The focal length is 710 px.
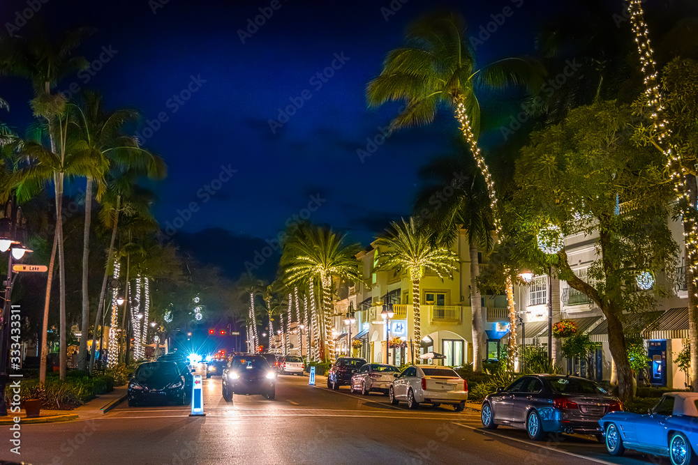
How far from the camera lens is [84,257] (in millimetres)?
33094

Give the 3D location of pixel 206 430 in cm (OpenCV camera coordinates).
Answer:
(-325, 452, 1619)

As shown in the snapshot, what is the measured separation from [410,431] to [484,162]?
16188 millimetres

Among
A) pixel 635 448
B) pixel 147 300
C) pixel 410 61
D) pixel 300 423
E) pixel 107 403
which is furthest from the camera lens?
pixel 147 300

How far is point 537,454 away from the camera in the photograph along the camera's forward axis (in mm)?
13406

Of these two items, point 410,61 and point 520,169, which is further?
point 410,61

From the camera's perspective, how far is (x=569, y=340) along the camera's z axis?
2878 cm

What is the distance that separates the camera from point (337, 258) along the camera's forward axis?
6172 centimetres

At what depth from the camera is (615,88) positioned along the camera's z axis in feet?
80.2

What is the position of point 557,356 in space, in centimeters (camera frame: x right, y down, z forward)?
(942, 562, 3212)

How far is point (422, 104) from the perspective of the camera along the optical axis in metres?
29.9

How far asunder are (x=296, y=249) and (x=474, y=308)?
97.3 ft

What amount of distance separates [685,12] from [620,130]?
637 centimetres

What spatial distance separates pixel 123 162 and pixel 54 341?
116ft

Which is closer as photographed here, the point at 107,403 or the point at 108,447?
the point at 108,447

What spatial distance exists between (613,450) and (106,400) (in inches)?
702

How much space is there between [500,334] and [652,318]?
105 feet

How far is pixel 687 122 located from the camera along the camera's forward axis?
16.8 m

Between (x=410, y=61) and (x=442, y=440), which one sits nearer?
(x=442, y=440)

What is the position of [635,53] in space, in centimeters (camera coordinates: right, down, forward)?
(861, -539, 2134)

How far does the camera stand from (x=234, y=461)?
1158cm

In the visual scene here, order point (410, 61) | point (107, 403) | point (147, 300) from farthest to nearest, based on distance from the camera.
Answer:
point (147, 300) > point (410, 61) > point (107, 403)

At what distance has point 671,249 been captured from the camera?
1856cm
